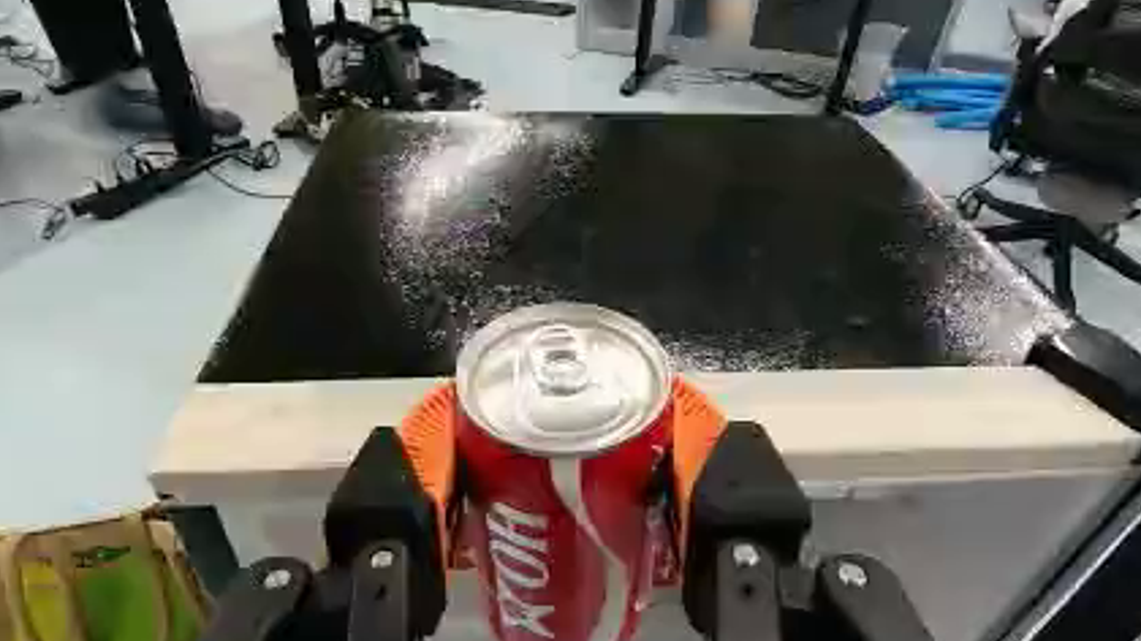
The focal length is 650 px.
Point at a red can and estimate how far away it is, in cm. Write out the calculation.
Position in the image: (577, 550)
Opposite edges: (468, 486), (650, 486)
Apparent span = 650 - 468 = 182 px
Real span ≈ 4.7 cm
Distance = focal length * real span / apparent span = 650 * 4.7 / 182 = 16.8 cm
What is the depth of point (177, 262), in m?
1.76
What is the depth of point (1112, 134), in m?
1.54
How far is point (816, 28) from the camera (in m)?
2.96
